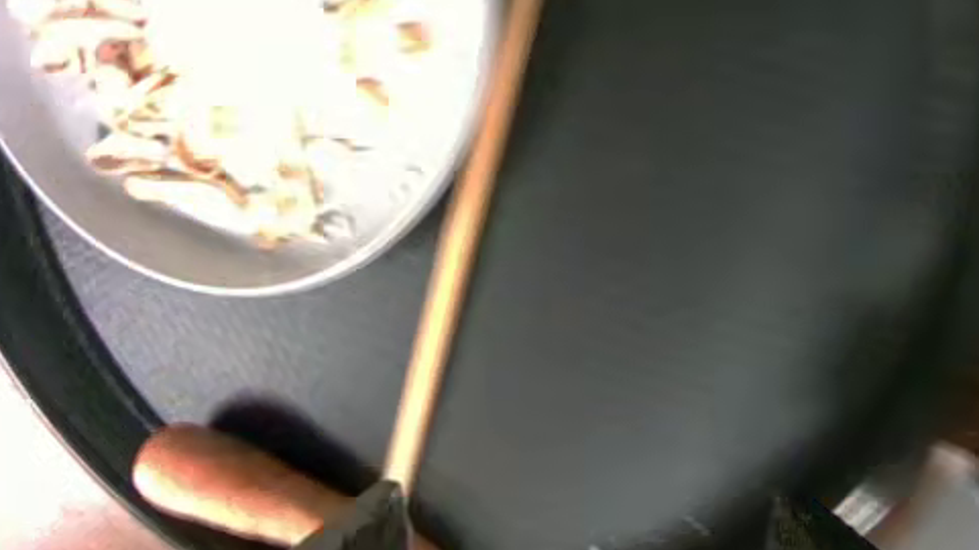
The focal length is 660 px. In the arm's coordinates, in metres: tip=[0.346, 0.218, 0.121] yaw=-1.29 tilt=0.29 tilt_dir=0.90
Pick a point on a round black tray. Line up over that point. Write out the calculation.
Round black tray: at (768, 198)
Where the gripper would land: (646, 311)
Offset right in the picture ≈ 0.037 m
Offset up in the picture ≈ 0.037 m
Picture right, in the arm's axes = (cos(yaw), sin(yaw)) = (cos(-1.29), sin(-1.29)) = (0.277, -0.961)
Picture up, in the arm's axes = (-sin(yaw), cos(yaw)) = (0.961, 0.277)
Move = offset right × picture right + offset up × picture up = 0.037 × (0.277, -0.961) + 0.037 × (0.961, 0.277) = (0.046, -0.025) m
New position = tip + move = (0.346, 0.218) + (0.046, -0.025) = (0.392, 0.193) m
Distance to move = √(0.046² + (-0.025)²) = 0.052 m
Lined up before moving (within 0.02 m)? 0.052 ≥ 0.02, so no
